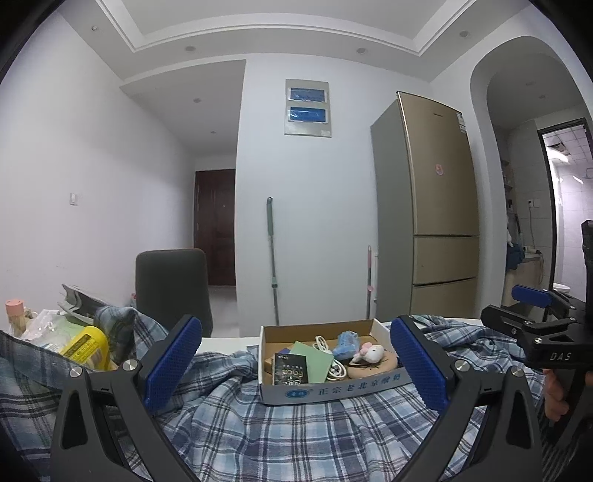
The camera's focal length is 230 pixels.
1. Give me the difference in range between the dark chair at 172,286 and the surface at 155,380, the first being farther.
85.0 cm
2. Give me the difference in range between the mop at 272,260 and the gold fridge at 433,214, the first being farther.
44.1 cm
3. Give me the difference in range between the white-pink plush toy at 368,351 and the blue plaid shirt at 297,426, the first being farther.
10.2 cm
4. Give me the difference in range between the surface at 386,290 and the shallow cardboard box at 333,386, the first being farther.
110.8 cm
